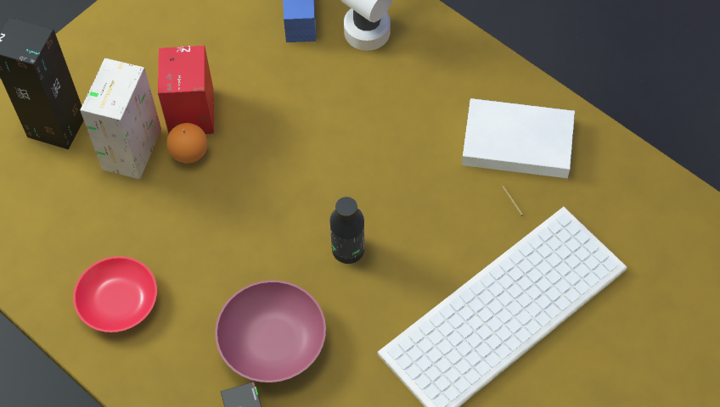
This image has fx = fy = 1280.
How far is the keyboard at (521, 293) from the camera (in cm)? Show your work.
Real size ≈ 35.9 cm
Edges: (407, 388), (594, 235)
Size in the image = sqrt((594 - 407)^2 + (388 - 235)^2) = 242 px
Distance from the camera = focal length * real size / size in the image = 1280 * 35.9 / 242 = 189.9 cm
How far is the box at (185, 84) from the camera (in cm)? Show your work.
Real size ≈ 11.3 cm
Edges: (185, 47), (185, 122)
Size in the image = 122 - 47 = 75 px
Distance from the camera = focal length * real size / size in the image = 1280 * 11.3 / 75 = 192.9 cm
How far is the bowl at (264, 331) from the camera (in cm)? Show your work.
Real size ≈ 15.3 cm
Edges: (215, 331), (325, 331)
Size in the image = 325 - 215 = 110 px
Distance from the camera = focal length * real size / size in the image = 1280 * 15.3 / 110 = 178.0 cm
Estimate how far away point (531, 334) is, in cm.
177.8
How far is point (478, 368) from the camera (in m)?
1.752
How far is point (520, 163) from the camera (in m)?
1.898
